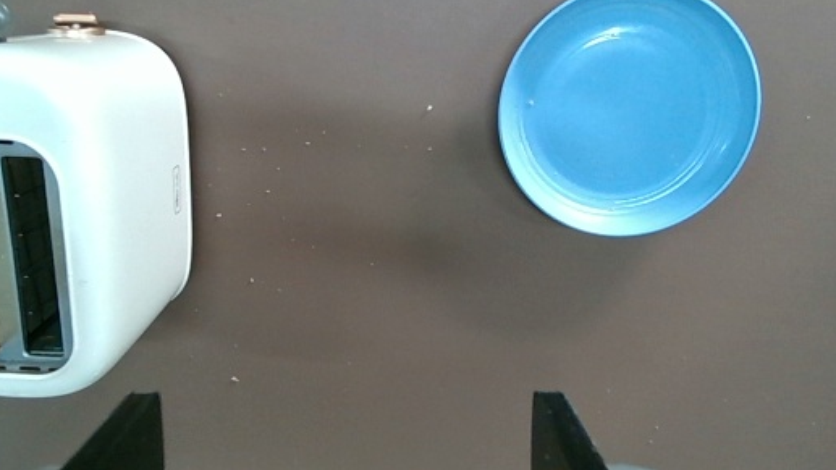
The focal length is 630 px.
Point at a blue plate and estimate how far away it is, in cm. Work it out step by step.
Position in the image: (629, 105)
Edges: (500, 108), (759, 108)
Span in the image = 759 - 500 = 259 px
True span ~ 19.5 cm
Distance = focal length * true span / span in the image = 630 * 19.5 / 259 = 47.4 cm
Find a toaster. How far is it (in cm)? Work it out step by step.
Position in the image: (65, 120)
Edges: (6, 39), (96, 380)
Span in the image = sqrt((96 - 6)**2 + (380 - 39)**2) = 353 px
True span ~ 21.4 cm
Distance = focal length * true span / span in the image = 630 * 21.4 / 353 = 38.2 cm
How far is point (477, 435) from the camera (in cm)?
58.0
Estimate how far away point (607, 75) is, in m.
0.489
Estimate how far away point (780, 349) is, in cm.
55.1
